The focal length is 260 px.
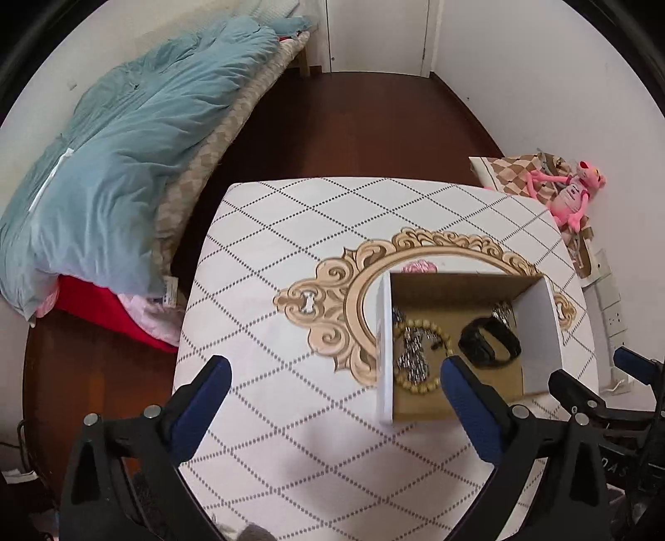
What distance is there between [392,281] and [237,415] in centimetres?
20.1

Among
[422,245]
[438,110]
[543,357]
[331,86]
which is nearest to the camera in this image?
[543,357]

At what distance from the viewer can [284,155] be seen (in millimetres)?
1082

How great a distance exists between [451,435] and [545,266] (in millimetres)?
271

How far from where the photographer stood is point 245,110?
1.838 feet

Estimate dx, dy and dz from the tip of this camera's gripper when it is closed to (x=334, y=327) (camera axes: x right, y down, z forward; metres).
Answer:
(0.000, 0.011, 0.129)

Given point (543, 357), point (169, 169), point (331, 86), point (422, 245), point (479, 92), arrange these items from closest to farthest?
point (543, 357), point (422, 245), point (169, 169), point (479, 92), point (331, 86)

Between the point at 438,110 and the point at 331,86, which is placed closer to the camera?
the point at 438,110

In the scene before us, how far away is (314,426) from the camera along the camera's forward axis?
0.707 feet

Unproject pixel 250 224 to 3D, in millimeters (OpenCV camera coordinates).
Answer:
(-113, -77, 324)

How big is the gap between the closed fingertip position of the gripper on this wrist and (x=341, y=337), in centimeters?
12.5

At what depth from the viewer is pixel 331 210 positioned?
327 mm

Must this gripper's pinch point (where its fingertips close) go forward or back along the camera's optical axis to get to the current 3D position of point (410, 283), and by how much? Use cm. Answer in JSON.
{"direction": "forward", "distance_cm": 8.9}

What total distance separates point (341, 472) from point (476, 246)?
0.306m

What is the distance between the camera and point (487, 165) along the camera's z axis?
68.1 cm

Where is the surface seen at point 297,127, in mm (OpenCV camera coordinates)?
(-199, -848, 1200)

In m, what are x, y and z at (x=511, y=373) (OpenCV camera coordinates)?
(0.197, 0.101, 0.222)

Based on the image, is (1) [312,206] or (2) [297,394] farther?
(1) [312,206]

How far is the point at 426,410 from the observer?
21.5cm

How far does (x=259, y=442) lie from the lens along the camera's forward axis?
8.17 inches

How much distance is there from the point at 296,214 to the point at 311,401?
0.753 feet

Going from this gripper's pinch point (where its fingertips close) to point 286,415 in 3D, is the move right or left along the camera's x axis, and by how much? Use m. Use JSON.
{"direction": "left", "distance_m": 0.046}

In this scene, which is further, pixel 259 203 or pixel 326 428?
pixel 259 203

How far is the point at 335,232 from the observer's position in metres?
0.311

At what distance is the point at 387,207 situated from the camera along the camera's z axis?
32.7cm

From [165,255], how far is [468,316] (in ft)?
1.520

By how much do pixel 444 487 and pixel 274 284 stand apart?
0.291 meters
